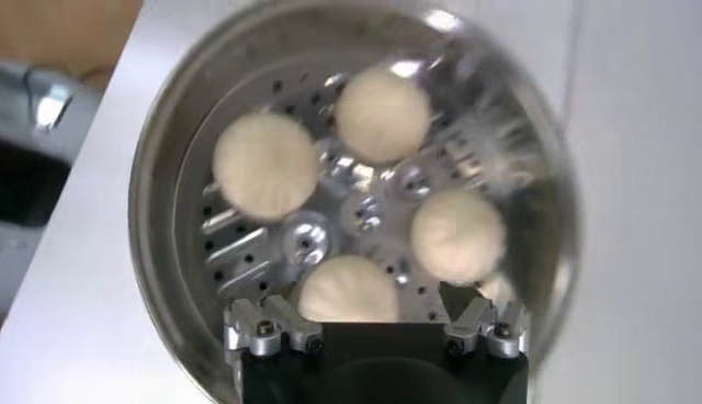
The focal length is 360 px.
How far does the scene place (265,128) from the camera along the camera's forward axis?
0.811ft

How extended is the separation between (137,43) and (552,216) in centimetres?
47.3

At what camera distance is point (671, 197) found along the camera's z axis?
0.430 metres

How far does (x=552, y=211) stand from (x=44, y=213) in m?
0.951

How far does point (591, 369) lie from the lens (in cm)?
42.0

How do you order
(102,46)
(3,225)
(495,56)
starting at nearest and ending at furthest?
(495,56) → (3,225) → (102,46)

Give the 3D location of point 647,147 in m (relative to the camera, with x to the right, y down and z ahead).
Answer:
(0.342, -0.065, 0.416)

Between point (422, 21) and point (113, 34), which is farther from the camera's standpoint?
point (113, 34)

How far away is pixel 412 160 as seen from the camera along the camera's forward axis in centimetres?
30.9

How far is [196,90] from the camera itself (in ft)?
0.757

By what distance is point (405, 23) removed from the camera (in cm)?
27.4

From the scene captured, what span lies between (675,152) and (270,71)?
0.471 meters

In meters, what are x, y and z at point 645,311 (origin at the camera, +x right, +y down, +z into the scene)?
(0.352, 0.130, 0.432)

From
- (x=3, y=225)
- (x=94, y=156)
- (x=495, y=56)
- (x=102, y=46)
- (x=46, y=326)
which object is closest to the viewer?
(x=495, y=56)

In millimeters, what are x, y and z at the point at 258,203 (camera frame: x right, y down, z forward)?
(-66, 0, 246)

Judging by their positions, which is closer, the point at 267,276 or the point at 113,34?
the point at 267,276

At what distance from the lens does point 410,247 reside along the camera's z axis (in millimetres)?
296

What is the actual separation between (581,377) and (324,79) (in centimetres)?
44.0

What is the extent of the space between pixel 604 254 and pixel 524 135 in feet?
0.868

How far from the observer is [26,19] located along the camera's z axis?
1045mm

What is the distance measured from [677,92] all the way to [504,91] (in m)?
0.302

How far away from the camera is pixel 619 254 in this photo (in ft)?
1.424
